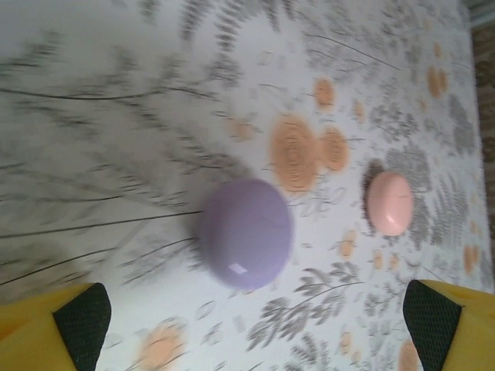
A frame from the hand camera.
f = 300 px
<question>need to line the fingers up with the pink case at 389,202, which way, left or right?</question>
<answer>Right, as far as I can tell.</answer>
<question>What translation of the gripper, in its own frame, lands the fingertips on the purple case at 246,233 (inches)?</question>
<answer>That's 0.1 inches to the left, 0.1 inches up and 1.2 inches forward.</answer>
<question>Forward distance along the approach axis, fingertips to the pink case at 389,202 (inches)?</question>
<answer>4.8 inches from the fingertips.</answer>
